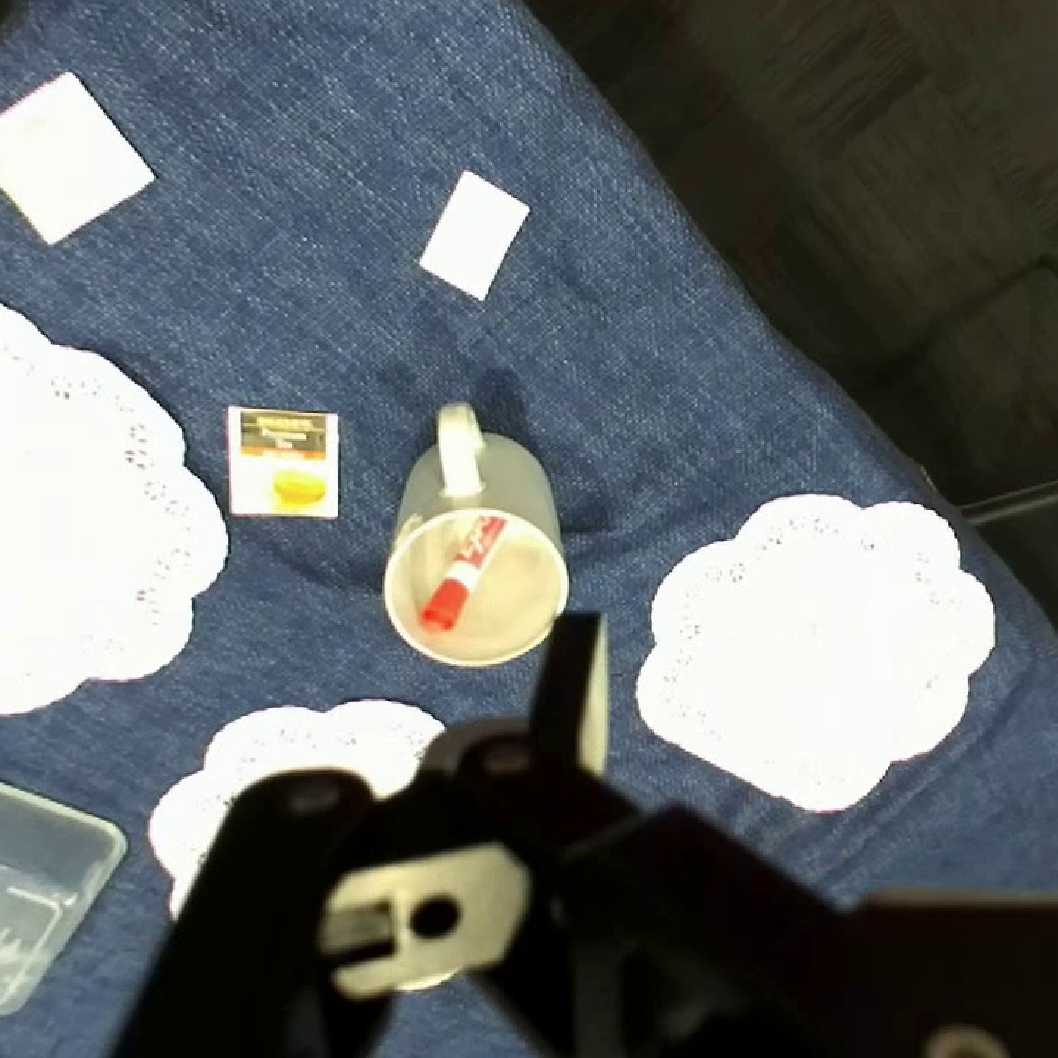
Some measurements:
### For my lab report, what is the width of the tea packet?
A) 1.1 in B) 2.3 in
B

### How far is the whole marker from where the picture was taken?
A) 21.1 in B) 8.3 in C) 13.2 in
A

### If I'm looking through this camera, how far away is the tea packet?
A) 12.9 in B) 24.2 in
B

